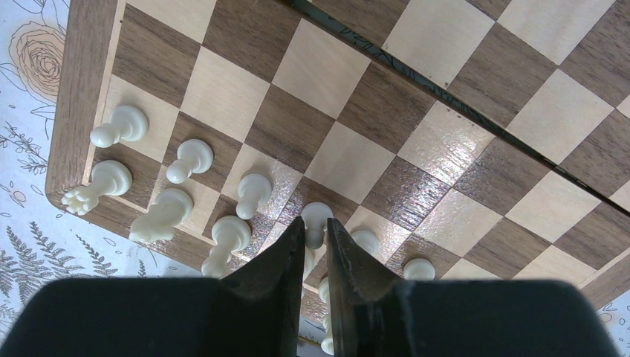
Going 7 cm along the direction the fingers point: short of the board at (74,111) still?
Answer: no
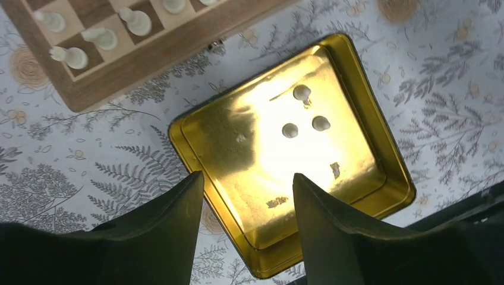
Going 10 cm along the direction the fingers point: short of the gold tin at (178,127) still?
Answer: no
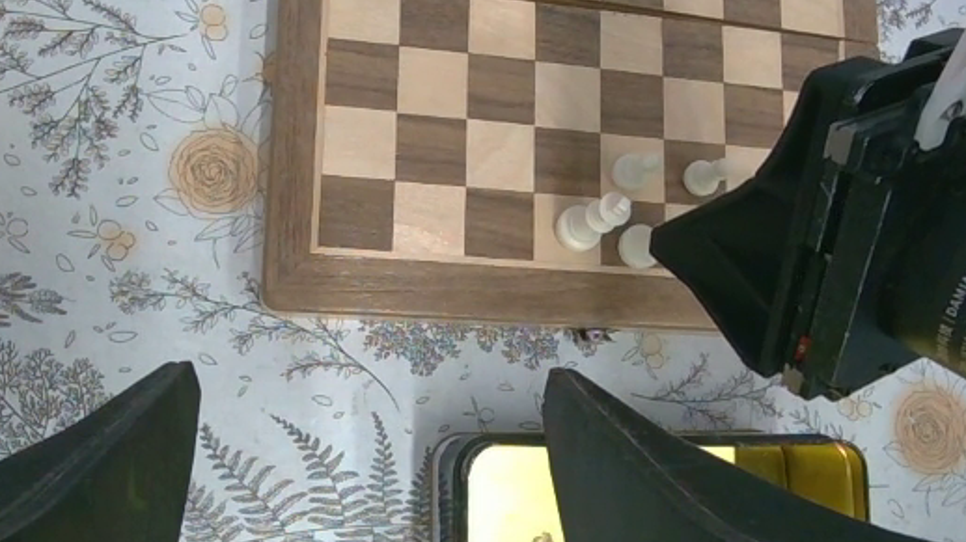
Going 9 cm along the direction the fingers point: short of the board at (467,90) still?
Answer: yes
